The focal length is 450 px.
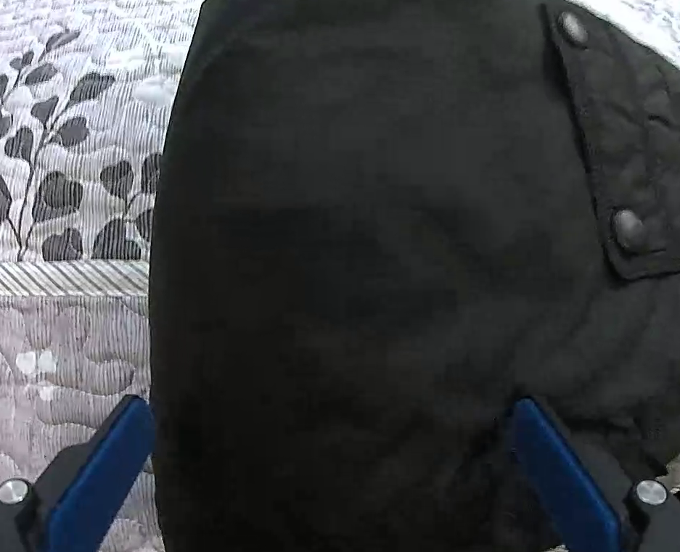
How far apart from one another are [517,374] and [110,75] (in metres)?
0.235

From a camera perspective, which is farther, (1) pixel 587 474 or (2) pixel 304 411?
(2) pixel 304 411

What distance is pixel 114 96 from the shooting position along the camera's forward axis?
0.637 feet

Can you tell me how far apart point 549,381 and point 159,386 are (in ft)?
0.376

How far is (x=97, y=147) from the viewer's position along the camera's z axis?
18.2 cm

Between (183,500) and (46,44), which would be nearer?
(183,500)

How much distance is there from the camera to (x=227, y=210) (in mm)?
115

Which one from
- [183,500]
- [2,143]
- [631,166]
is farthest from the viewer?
[2,143]

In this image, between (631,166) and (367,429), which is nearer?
(367,429)

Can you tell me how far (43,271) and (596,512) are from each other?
8.01 inches

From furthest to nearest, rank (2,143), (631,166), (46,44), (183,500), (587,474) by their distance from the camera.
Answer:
(46,44)
(2,143)
(631,166)
(183,500)
(587,474)

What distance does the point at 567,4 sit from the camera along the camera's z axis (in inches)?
5.85

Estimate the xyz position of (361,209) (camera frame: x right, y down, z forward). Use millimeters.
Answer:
(6, -17, 117)

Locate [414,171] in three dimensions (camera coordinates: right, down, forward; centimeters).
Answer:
(2.1, -2.9, 12.1)

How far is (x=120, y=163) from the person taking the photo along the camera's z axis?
0.182 metres

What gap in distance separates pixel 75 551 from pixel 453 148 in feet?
0.451

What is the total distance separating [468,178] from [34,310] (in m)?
0.171

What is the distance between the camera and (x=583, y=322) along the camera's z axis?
12.9cm

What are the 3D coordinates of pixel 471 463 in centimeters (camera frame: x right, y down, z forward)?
(3.8, 5.4, 11.8)

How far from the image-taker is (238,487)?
0.111 meters

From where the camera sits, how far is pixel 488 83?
0.133 metres

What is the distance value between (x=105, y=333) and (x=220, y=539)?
0.299 ft

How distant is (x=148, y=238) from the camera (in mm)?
175
